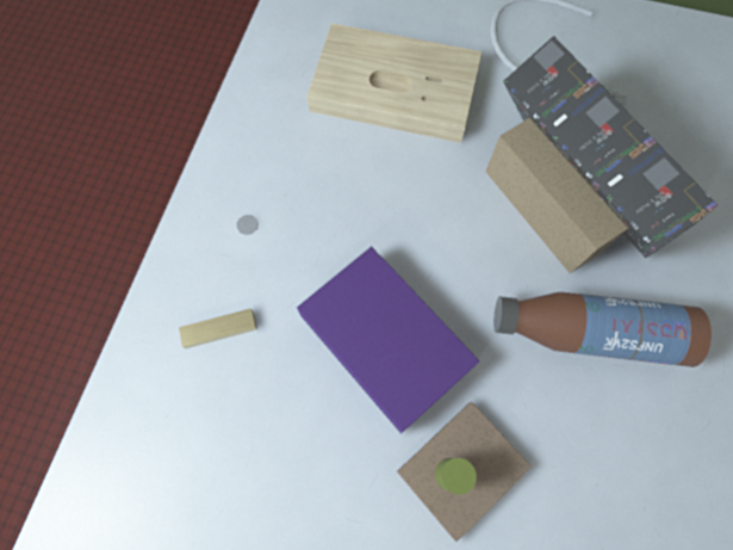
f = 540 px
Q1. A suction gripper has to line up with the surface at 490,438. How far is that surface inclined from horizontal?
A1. 0°

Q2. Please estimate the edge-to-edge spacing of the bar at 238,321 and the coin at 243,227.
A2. 7 cm

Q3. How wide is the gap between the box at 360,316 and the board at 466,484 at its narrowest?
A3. 2 cm

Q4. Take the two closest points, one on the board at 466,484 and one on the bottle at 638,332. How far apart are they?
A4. 6 cm

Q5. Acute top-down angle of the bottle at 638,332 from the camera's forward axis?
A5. 82°

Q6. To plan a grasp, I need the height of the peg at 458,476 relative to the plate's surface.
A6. 4 cm

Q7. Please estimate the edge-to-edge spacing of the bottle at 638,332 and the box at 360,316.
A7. 3 cm

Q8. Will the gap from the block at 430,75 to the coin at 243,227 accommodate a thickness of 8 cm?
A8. yes

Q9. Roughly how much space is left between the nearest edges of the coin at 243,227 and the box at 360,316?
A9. 9 cm

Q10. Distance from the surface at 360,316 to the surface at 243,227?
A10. 14 cm

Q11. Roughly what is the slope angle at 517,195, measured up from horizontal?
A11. 90°

